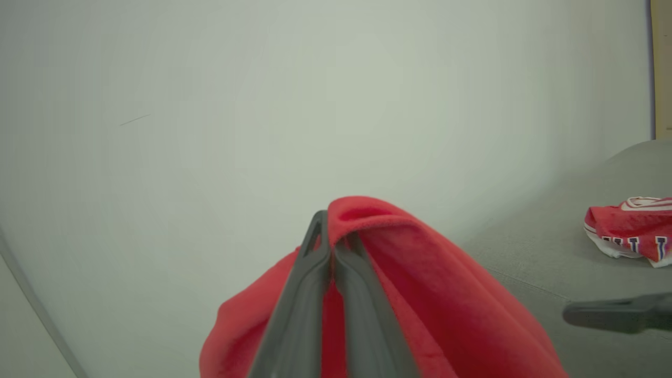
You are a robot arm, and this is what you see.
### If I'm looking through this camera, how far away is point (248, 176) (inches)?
Depth: 27.2 inches.

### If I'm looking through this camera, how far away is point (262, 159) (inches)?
Depth: 27.5 inches.

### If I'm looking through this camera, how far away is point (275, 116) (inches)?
Depth: 27.4 inches.

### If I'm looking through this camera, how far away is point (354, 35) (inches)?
Depth: 29.1 inches.

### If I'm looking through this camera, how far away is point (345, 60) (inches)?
Depth: 29.1 inches.

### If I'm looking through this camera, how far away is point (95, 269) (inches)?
Depth: 23.3 inches.

